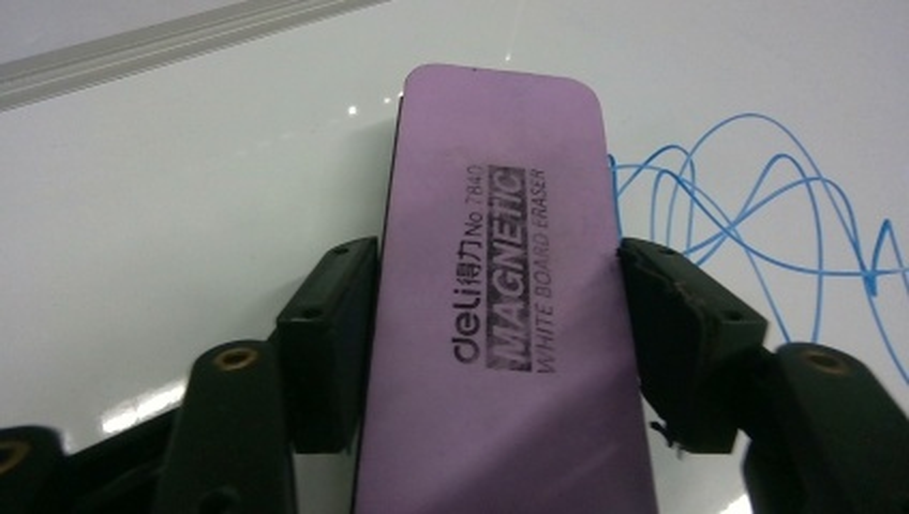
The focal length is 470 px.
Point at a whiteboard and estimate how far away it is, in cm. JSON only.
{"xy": [194, 172], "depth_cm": 13.2}
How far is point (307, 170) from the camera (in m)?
0.14
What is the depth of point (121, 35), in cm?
15.2
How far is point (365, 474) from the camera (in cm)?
7.1
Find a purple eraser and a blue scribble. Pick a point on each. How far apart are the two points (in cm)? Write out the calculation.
Purple eraser: pixel (502, 431), depth ≈ 7.4 cm
Blue scribble: pixel (676, 176), depth ≈ 14.8 cm
Offset across the image ≈ 8.3 cm
Depth offset = 14.8 - 7.4 = 7.4 cm
Distance = sqrt(offset across the image^2 + depth offset^2) = sqrt(8.3^2 + 7.4^2) = 11.1 cm
